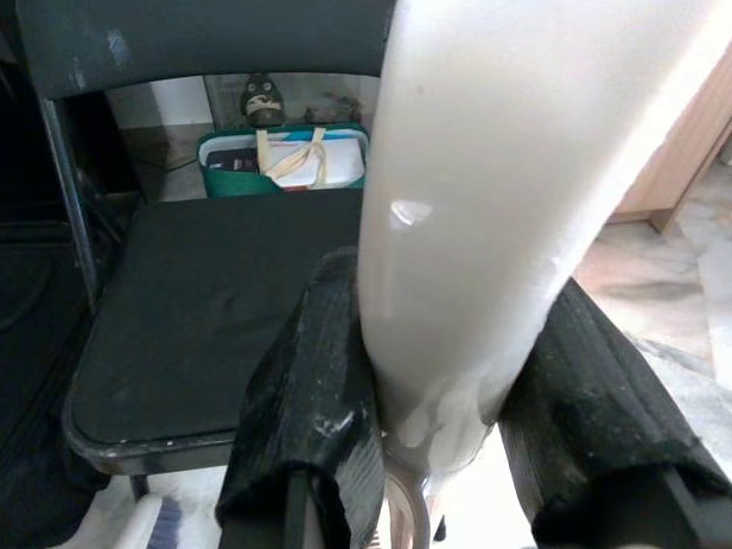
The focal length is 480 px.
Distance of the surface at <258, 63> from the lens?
Approx. 20.2 inches.
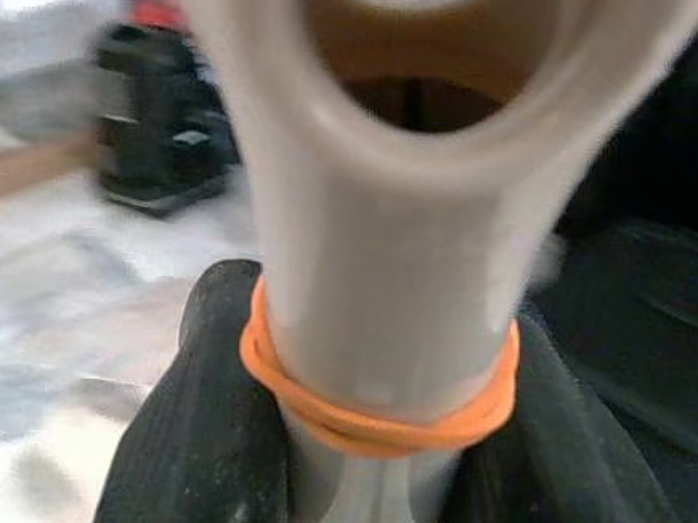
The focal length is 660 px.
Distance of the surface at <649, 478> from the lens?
Approx. 2.6 inches.
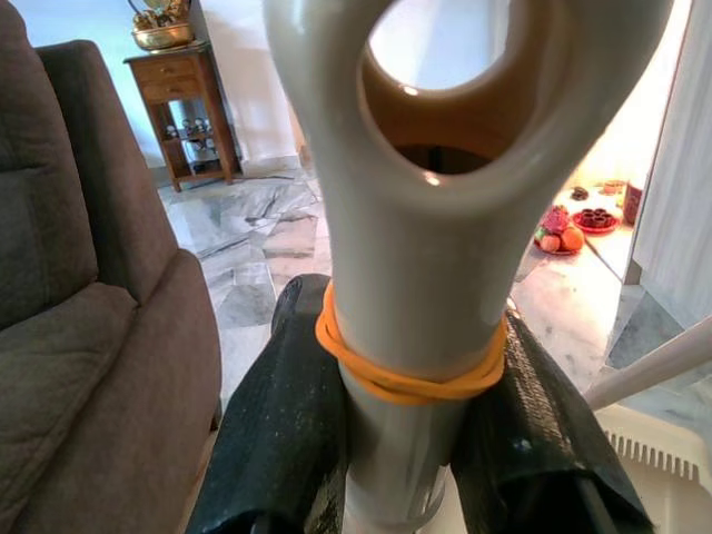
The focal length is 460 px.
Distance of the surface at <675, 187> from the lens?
Approx. 42.2 inches.
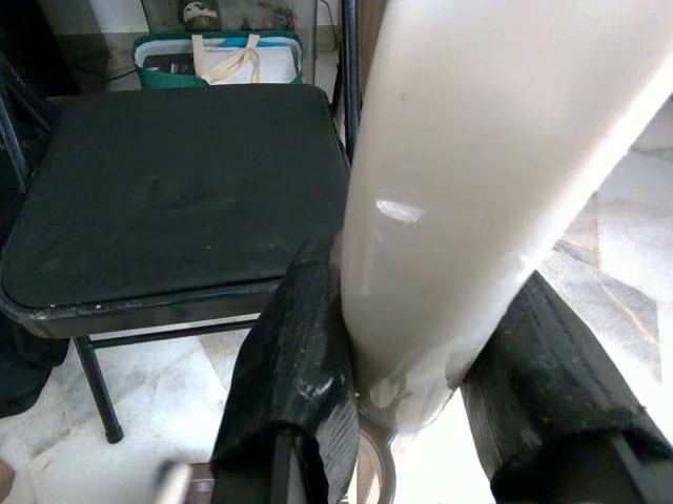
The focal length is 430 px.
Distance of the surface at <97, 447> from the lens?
Approx. 27.3 inches.
